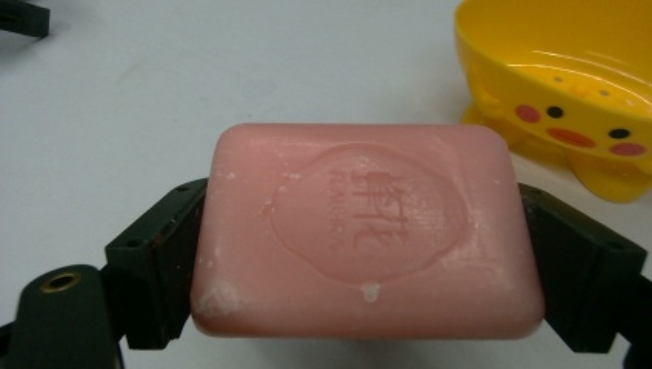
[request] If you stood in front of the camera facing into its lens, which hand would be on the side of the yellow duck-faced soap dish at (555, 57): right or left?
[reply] left
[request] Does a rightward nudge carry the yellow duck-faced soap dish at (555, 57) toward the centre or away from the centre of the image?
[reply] away from the centre
